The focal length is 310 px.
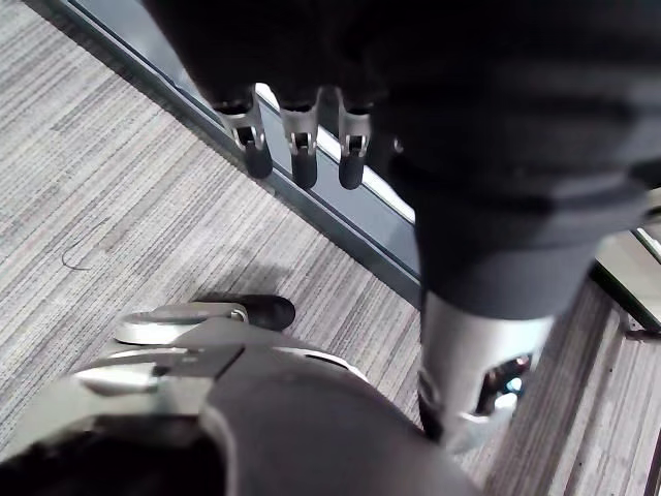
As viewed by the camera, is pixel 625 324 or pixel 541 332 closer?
pixel 541 332

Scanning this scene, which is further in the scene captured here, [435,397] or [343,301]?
[343,301]

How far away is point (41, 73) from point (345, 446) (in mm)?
742

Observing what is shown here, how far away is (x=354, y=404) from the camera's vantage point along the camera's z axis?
0.348ft

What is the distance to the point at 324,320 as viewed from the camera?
58.8 cm

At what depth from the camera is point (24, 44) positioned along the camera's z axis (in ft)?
1.664

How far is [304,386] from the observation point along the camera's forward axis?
11.3cm

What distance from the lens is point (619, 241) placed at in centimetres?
67.0

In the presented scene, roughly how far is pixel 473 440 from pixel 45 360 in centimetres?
60.5

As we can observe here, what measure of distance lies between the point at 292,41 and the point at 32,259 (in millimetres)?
610

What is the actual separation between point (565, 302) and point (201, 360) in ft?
0.449

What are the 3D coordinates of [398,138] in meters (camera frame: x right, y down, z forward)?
(0.011, -0.023, 0.061)

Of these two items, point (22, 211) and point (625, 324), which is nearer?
point (22, 211)

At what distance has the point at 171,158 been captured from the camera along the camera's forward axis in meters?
0.552

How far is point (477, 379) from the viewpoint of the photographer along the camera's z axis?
0.077 metres

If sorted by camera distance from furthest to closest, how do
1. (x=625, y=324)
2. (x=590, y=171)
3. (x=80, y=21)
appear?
(x=625, y=324)
(x=80, y=21)
(x=590, y=171)

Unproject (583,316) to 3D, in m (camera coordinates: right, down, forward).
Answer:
(0.608, 0.150, 0.782)

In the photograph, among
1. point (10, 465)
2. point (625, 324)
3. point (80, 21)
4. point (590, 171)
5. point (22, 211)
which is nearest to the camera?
point (590, 171)

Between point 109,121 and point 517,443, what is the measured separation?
3.277 ft

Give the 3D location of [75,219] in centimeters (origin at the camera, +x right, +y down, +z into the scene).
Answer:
(-42.0, -5.9, 49.7)

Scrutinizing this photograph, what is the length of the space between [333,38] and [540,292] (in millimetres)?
66

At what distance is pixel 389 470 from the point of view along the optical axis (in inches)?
3.25

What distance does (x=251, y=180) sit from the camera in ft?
1.928
